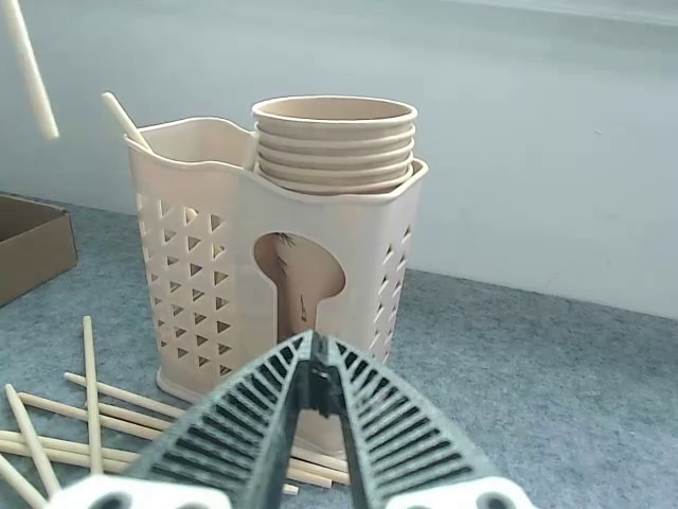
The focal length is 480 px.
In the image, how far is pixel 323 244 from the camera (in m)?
0.210

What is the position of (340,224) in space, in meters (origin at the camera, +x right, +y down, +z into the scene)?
(-0.005, -0.013, 0.202)

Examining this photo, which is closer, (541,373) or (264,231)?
(264,231)

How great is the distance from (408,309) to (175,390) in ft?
0.669

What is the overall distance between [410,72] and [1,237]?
0.397 m

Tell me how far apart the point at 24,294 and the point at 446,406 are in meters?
0.338

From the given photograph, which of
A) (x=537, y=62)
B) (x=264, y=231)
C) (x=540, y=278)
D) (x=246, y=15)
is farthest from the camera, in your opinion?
(x=540, y=278)

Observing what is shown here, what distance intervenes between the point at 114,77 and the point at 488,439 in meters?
0.474

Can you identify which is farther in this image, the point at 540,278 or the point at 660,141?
the point at 540,278

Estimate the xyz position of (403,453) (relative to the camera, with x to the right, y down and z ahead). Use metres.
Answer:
(0.009, 0.036, 0.088)

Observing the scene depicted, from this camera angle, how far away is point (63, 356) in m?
0.323

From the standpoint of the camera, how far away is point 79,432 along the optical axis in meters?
0.269

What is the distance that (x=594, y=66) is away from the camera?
379mm

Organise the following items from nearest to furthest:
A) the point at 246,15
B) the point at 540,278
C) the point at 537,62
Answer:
the point at 537,62 → the point at 246,15 → the point at 540,278

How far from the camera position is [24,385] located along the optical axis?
29.6cm

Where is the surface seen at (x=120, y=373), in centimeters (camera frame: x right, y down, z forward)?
(-15.2, 7.8, 31.4)

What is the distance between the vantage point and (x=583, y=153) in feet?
1.339

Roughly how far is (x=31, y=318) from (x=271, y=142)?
27.5 centimetres

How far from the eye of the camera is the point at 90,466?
24.6 cm

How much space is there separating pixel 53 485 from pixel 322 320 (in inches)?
6.00

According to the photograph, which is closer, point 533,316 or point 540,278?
point 533,316

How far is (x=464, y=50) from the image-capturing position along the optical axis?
1.306 ft

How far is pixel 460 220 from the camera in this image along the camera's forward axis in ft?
1.508
